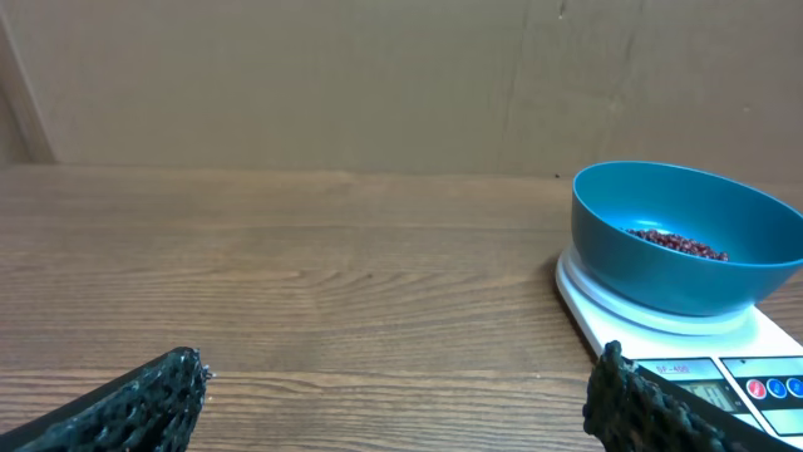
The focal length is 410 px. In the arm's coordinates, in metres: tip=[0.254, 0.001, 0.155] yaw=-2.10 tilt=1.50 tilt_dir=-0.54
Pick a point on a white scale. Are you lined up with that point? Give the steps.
White scale: pixel (729, 357)
Where the gripper would land if lowered straight down: below the image
Error right in the image ≈ 0.246 m
Error up in the image ≈ 0.140 m
Image right, in the arm's axes = (cos(yaw), sin(yaw)) = (cos(-2.10), sin(-2.10)) = (-0.505, -0.863)
Image up, in the arm's axes = (-sin(yaw), cos(yaw)) = (0.863, -0.505)
Move = error right · image right + error up · image up = 0.246 · (-0.505, -0.863) + 0.140 · (0.863, -0.505) = (-0.003, -0.283) m
Target = tip + move = (0.254, 0.001) + (-0.003, -0.283) = (0.251, -0.282) m
Length of the move = √((-0.003)² + (-0.283)²) = 0.283 m
Lined up (within 0.02 m)? 0.283 ≥ 0.02, so no
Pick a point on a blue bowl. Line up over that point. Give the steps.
Blue bowl: pixel (634, 195)
Where the gripper would land if lowered straight down: below the image
Error right in the image ≈ 0.235 m
Error up in the image ≈ 0.297 m
Image right, in the arm's axes = (cos(yaw), sin(yaw)) = (cos(-2.10), sin(-2.10)) = (-0.505, -0.863)
Image up, in the arm's axes = (-sin(yaw), cos(yaw)) = (0.863, -0.505)
Move = error right · image right + error up · image up = 0.235 · (-0.505, -0.863) + 0.297 · (0.863, -0.505) = (0.138, -0.353) m
Target = tip + move = (0.254, 0.001) + (0.138, -0.353) = (0.392, -0.352) m
Length of the move = √(0.138² + (-0.353)²) = 0.379 m
Lined up to begin with (within 0.02 m)? 0.379 ≥ 0.02, so no
